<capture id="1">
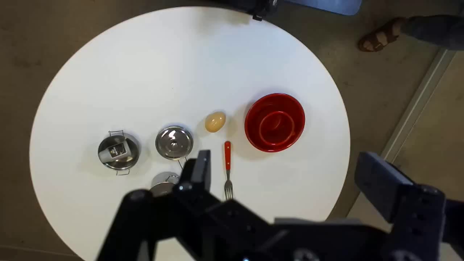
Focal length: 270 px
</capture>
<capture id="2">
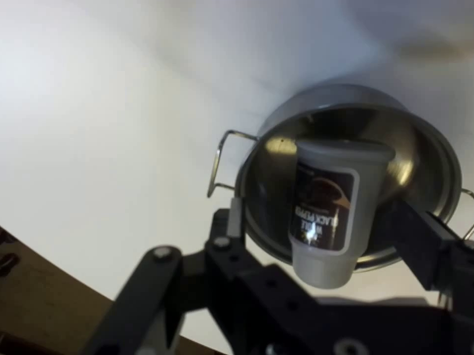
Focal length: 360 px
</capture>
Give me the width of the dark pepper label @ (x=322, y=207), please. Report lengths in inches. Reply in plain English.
Around 1.0in, I'd say.

